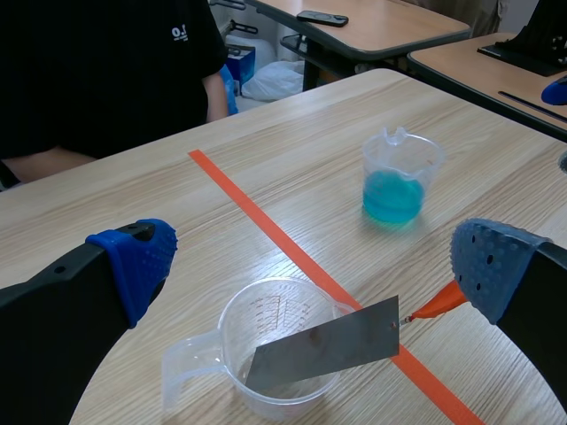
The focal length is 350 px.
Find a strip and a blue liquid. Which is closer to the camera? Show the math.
Strip: at (426, 381), depth ~ 30.8 cm
Blue liquid: at (392, 199), depth ~ 41.5 cm
Compare the depths: 30.8 < 41.5
Answer: strip
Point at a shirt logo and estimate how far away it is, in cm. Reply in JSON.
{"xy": [180, 34], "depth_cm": 63.6}
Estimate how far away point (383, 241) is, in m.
0.424
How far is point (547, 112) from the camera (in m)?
0.670
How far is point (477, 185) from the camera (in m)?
0.507
